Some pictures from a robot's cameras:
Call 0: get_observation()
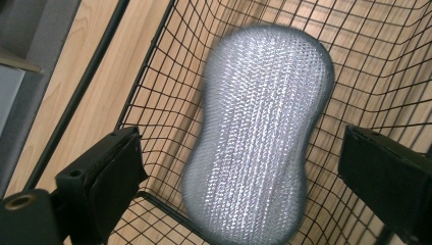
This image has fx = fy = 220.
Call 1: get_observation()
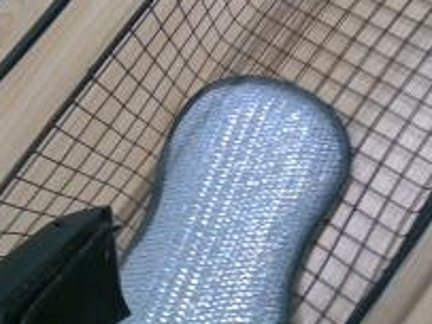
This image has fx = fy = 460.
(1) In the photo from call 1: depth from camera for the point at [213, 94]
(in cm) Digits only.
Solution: 24.3
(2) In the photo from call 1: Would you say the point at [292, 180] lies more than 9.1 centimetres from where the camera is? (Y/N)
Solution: Y
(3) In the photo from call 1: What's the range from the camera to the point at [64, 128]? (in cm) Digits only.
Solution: 29.7
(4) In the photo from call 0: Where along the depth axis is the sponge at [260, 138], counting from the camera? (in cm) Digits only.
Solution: 16.2
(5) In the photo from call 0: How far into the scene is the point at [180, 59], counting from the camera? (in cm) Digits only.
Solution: 21.2
